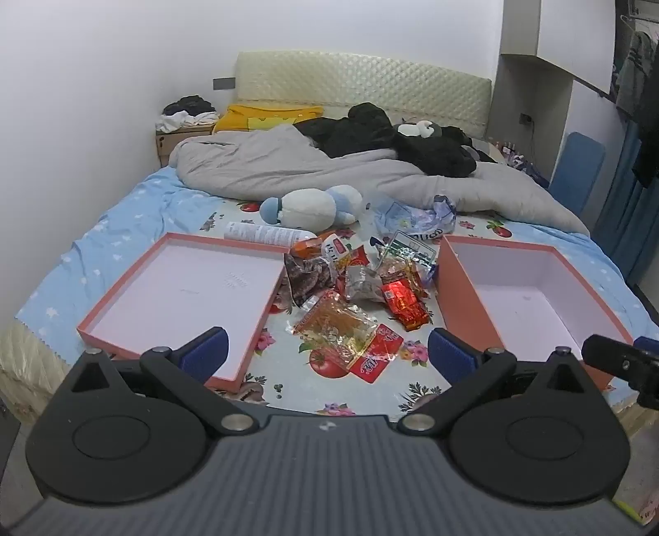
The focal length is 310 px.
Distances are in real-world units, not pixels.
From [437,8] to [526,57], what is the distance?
2.318 feet

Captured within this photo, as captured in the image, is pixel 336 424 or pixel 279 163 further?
pixel 279 163

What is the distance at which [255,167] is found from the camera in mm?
995

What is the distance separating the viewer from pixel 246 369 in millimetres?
411

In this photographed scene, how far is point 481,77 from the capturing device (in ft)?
5.791

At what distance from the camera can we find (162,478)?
3.8cm

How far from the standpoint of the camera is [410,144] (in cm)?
105.6

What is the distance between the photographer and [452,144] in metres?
1.144

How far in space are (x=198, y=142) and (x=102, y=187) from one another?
65.3 centimetres

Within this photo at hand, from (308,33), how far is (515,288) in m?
2.012

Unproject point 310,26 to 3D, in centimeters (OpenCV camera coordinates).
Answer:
(-12.3, -157.8, 166.1)

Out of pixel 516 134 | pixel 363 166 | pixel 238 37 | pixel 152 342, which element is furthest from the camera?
pixel 516 134

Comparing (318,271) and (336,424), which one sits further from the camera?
(318,271)

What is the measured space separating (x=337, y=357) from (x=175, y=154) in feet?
3.722

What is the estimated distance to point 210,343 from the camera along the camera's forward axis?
0.120 metres

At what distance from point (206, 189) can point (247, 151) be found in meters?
0.277

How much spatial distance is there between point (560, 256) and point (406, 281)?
377 millimetres

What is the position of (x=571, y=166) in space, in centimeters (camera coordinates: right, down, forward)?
(156.8, -59.2, 146.3)

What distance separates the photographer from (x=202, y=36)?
65.62 inches

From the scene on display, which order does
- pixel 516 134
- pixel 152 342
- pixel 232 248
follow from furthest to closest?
pixel 516 134
pixel 232 248
pixel 152 342

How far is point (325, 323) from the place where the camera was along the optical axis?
0.493 m

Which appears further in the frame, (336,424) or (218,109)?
(218,109)

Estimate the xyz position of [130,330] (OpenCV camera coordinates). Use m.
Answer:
(-0.342, 0.125, 0.441)
